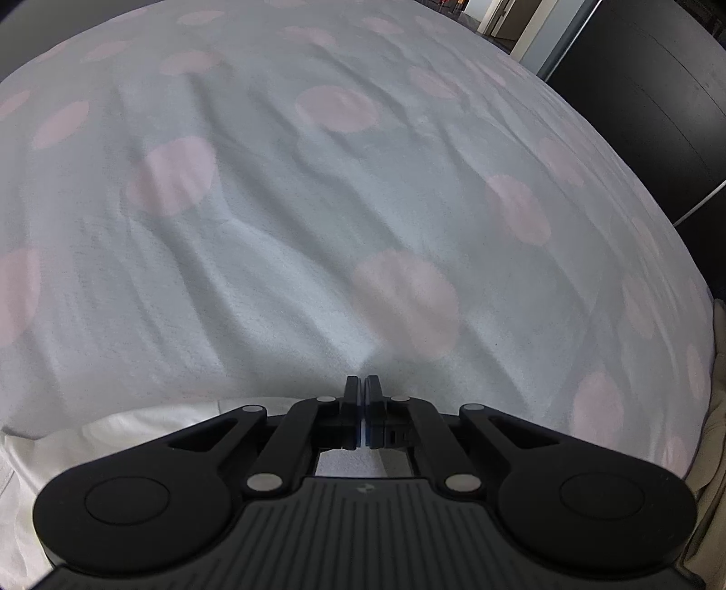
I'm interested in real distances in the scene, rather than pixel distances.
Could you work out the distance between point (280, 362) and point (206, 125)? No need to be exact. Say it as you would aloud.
Seven inches.
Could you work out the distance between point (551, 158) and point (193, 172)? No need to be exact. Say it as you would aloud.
Fourteen inches.
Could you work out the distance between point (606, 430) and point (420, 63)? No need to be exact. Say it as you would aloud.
Sixteen inches.
